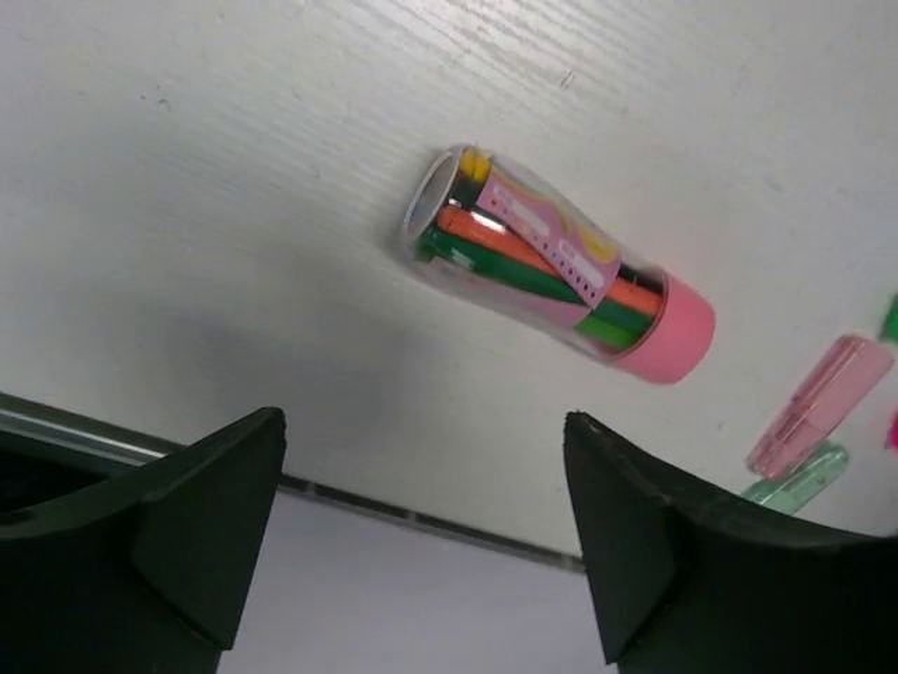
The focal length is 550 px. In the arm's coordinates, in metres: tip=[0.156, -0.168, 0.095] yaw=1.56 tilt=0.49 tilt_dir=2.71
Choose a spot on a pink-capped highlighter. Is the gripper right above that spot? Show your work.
Pink-capped highlighter: pixel (856, 364)
Spot straight below the gripper: (382, 295)
Gap right in the image ≈ 0.237 m
Gap up in the image ≈ -0.049 m
Image right, in the arm's axes = (cos(yaw), sin(yaw)) = (cos(1.56), sin(1.56)) = (0.011, 1.000)
Image up, in the arm's axes = (-sin(yaw), cos(yaw)) = (-1.000, 0.011)
Move = gap right × image right + gap up × image up = 0.237 × (0.011, 1.000) + (-0.049) × (-1.000, 0.011) = (0.052, 0.236) m
Target = tip + move = (0.156, -0.168) + (0.052, 0.236) = (0.208, 0.068) m
Distance to move = √(0.052² + 0.236²) = 0.242 m
Lined up (within 0.02 m)? 0.242 ≥ 0.02, so no
